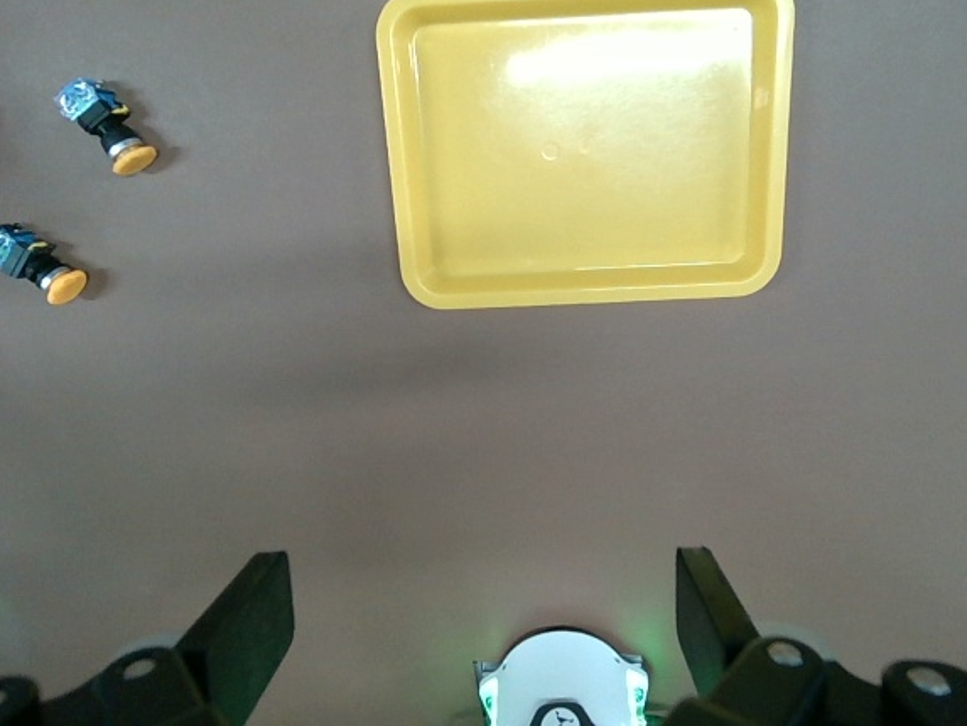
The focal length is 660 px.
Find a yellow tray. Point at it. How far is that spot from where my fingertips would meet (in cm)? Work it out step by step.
Where the fingertips would meet: at (484, 561), depth ~ 16.4 cm
Yellow tray: at (584, 125), depth ~ 56.5 cm
Forward = object depth - fingertip depth = 56.5 - 16.4 = 40.1 cm
Right of the fingertips ~ 6.1 cm
Down from the fingertips ~ -23.1 cm
Total distance = sqrt(forward**2 + right**2 + down**2) = sqrt(40.1**2 + 6.1**2 + (-23.1)**2) = 46.7 cm
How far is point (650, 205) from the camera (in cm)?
58.3
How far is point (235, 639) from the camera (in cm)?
12.0
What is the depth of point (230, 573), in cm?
70.4
